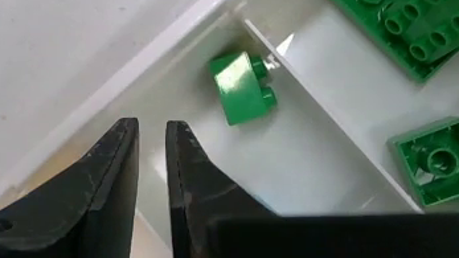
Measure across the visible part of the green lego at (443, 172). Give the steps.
Actual span ~ 3.5 cm
Endpoints: (427, 126), (453, 198)
Apparent span = sqrt((453 - 427)**2 + (198 - 126)**2) = 77 px
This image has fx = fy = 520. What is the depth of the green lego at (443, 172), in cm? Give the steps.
Depth = focal length * actual span / apparent span = 520 * 3.5 / 77 = 23.6 cm
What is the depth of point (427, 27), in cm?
23.1
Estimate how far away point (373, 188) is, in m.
0.259
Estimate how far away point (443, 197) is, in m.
0.239
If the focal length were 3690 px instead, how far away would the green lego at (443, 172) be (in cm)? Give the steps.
Depth = focal length * actual span / apparent span = 3690 * 3.5 / 77 = 167.7 cm
